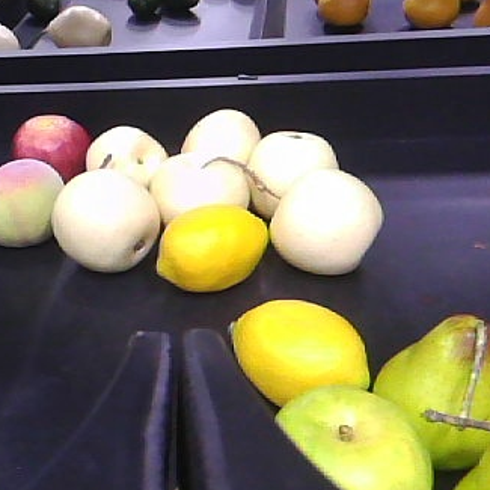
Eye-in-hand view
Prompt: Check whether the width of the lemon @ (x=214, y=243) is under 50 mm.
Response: No

